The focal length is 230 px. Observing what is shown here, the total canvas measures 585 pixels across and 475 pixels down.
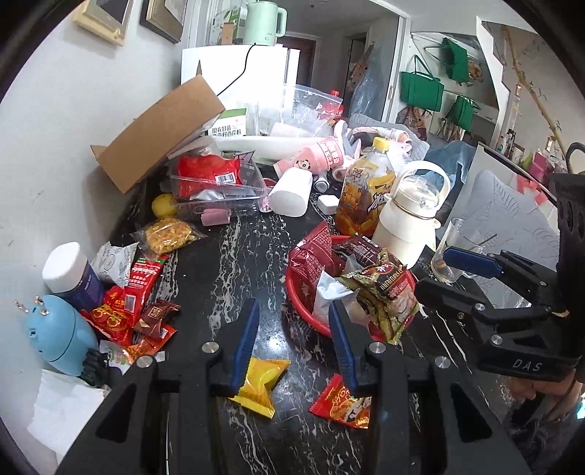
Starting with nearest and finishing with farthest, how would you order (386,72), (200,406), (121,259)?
1. (200,406)
2. (121,259)
3. (386,72)

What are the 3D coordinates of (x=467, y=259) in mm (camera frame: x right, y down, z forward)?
(155, 10, 153)

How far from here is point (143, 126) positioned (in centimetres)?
26.4

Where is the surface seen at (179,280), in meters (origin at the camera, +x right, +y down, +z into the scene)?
(-0.173, 0.050, 0.313)

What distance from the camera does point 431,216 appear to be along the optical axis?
301 millimetres

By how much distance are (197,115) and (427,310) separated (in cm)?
50.3

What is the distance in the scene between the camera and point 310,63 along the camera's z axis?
2.757 meters

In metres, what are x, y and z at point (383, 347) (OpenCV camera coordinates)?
(0.036, 0.039, 0.076)

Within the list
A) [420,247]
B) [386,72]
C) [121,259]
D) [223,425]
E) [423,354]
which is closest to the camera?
[223,425]

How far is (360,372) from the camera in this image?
0.227 feet

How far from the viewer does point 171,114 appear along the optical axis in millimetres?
280

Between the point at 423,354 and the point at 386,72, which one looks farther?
the point at 386,72

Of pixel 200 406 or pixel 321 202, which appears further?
pixel 321 202

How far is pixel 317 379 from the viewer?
0.228 metres

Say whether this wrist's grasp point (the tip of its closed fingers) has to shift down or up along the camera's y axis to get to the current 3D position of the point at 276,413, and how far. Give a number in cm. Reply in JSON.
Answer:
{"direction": "down", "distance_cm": 14.2}

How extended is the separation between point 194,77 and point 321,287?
380 mm

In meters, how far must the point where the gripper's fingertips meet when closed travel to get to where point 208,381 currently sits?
0.075

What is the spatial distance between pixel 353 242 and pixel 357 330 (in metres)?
0.221

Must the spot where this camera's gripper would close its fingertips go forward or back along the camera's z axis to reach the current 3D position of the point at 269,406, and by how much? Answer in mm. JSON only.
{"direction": "forward", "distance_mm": 44}

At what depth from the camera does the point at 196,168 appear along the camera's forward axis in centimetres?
41.8

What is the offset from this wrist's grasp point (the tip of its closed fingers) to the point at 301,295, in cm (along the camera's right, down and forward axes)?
(1.2, 2.3, 13.3)

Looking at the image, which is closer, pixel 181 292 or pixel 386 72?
pixel 181 292

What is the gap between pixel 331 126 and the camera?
0.627 meters

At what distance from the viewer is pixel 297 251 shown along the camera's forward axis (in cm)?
28.1

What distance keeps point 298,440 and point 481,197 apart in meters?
0.798

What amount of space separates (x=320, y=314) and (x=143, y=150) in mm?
360

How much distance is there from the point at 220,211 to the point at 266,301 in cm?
19.6
